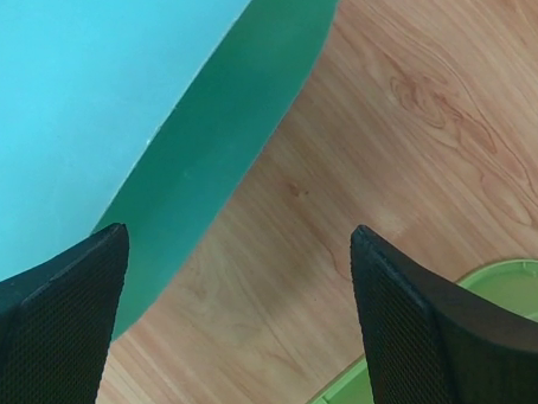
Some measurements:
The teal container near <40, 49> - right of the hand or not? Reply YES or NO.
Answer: NO
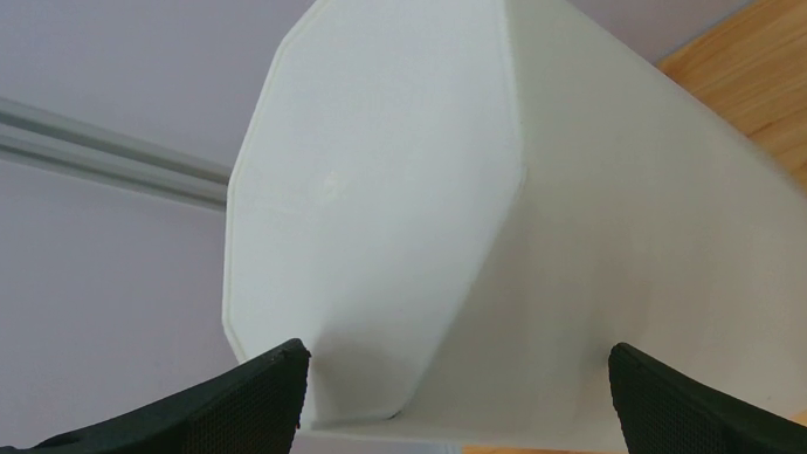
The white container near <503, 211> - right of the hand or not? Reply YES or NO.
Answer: YES
